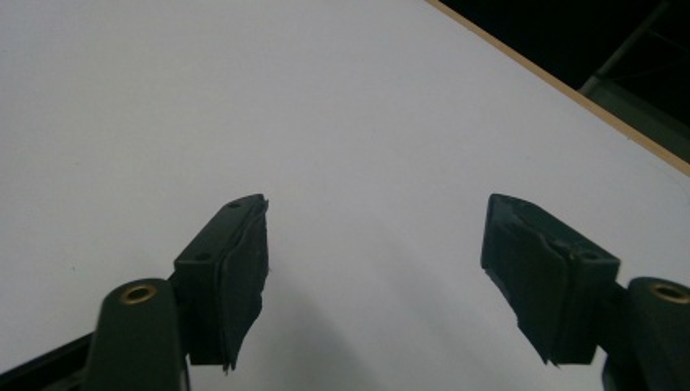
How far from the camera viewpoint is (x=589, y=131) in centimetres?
31.8

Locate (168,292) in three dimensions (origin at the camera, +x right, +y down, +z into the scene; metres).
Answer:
(-0.031, 0.017, 0.062)

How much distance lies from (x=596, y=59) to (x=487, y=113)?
148.5 centimetres

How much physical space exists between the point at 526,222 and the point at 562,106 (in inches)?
12.41

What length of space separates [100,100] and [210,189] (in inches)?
3.04

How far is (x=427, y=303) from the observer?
0.15 m

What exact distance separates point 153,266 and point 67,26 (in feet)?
0.55

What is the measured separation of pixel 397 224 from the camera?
0.583 feet

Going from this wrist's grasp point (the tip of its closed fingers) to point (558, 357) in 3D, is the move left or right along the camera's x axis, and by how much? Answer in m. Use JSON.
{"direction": "right", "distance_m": 0.036}

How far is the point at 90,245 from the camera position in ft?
0.42

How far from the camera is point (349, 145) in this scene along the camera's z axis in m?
0.21

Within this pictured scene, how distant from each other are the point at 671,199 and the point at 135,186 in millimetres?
367

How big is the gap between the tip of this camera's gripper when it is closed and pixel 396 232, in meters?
0.07

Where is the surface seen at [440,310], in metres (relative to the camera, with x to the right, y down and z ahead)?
(0.041, 0.050, 0.152)

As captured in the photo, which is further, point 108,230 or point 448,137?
point 448,137

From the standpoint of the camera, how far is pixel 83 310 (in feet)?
0.37

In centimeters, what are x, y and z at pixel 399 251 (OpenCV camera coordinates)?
(2.6, 2.7, 16.7)

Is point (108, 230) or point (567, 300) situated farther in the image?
point (108, 230)

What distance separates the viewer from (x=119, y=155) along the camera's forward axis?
15.6 centimetres

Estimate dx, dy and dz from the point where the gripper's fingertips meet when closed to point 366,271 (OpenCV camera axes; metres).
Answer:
(0.001, 0.027, 0.042)

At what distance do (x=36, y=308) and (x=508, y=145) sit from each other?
273mm

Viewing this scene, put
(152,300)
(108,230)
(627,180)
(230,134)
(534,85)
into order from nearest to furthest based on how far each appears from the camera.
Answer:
1. (152,300)
2. (108,230)
3. (230,134)
4. (627,180)
5. (534,85)

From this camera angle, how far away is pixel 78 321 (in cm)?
11.1

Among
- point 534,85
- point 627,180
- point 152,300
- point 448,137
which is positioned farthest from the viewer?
point 534,85

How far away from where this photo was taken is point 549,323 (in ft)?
0.24

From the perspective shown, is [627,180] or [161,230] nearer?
[161,230]

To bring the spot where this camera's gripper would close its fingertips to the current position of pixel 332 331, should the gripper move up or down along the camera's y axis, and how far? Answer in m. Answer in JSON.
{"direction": "down", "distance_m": 0.045}
